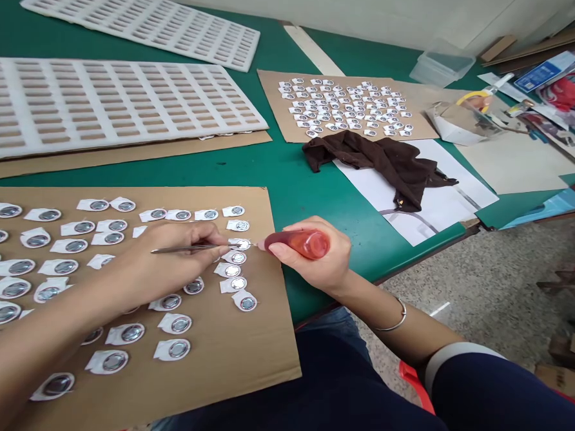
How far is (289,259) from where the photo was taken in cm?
19.7

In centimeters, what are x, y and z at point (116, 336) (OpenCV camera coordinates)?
(-16.5, 15.6, 20.9)

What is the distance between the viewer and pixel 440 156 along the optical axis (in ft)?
1.540

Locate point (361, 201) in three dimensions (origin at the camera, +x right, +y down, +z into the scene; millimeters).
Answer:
(141, -35, 370)

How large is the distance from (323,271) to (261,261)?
9.6cm

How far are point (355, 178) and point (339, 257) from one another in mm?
259

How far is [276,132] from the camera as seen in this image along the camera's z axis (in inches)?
16.00

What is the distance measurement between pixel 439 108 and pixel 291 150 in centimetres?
53.5

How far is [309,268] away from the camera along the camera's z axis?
0.203m

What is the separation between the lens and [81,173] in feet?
0.971

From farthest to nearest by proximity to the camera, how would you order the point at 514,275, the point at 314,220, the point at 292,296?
1. the point at 514,275
2. the point at 292,296
3. the point at 314,220

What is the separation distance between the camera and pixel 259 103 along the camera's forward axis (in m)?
0.435

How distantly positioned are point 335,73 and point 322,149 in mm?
399

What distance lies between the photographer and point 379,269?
0.315 m

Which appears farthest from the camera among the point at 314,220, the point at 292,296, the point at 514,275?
the point at 514,275

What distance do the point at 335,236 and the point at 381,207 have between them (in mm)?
218

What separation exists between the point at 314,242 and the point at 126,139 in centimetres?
35.2

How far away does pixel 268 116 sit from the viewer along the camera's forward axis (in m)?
0.424

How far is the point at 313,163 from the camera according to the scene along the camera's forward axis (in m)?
0.377

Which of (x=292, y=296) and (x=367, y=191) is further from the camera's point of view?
(x=367, y=191)

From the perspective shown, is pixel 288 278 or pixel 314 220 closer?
pixel 314 220

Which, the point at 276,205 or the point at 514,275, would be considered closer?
the point at 276,205

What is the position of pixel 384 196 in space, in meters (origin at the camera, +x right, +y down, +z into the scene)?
(0.194, -0.051, 0.387)
